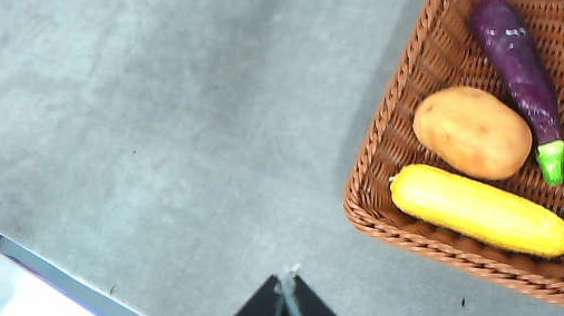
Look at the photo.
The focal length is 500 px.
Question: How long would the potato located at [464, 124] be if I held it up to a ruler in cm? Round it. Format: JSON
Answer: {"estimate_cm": 9}

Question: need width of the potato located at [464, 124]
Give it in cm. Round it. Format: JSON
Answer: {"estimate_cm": 6}

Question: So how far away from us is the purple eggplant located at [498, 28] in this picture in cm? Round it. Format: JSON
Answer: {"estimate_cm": 40}

